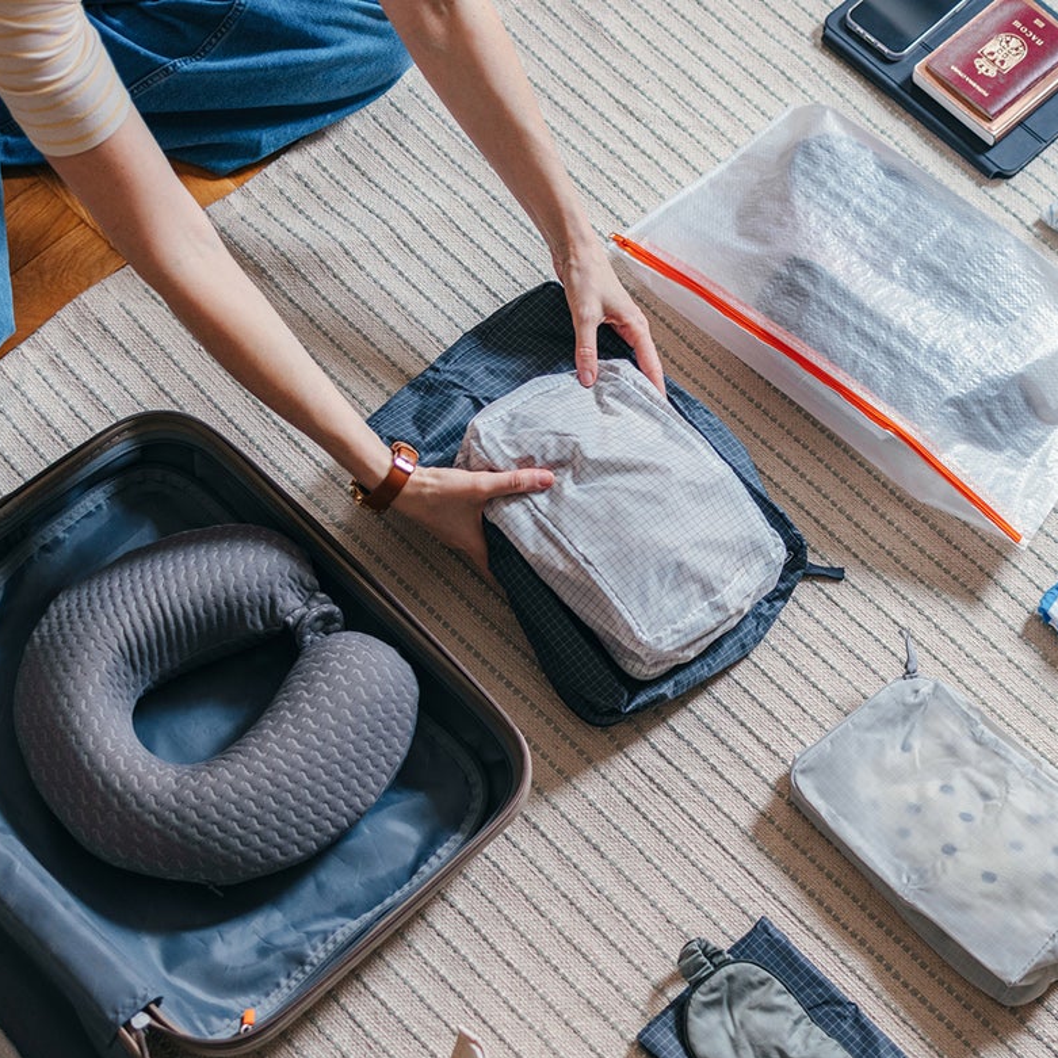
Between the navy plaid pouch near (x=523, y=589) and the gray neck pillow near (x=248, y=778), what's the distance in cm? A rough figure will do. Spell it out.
twenty-seven centimetres
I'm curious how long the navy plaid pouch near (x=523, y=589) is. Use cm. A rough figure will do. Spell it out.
thirty-four centimetres
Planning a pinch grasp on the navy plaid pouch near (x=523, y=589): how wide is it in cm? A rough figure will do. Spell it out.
twenty-one centimetres
